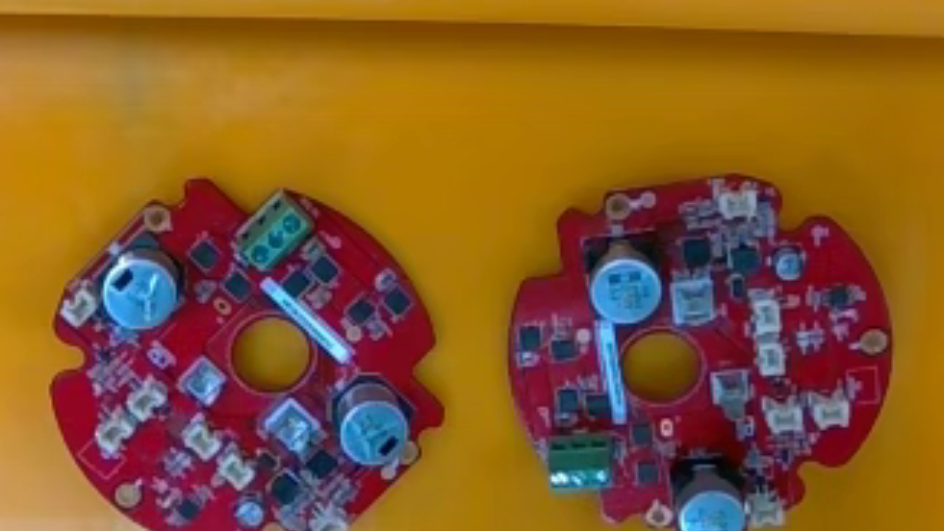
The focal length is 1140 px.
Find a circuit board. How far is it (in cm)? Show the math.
Pixel: (157, 405)
Edges: (113, 501), (374, 240)
Span in pixels = sqrt((374 - 113)**2 + (501 - 240)**2) = 369 px
Real span ~ 9.1 cm
Depth = focal length * real span / span in pixels = 1140 * 9.1 / 369 = 28.1 cm
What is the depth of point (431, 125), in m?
0.264
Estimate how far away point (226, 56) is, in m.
0.257
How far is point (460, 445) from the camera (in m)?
0.292
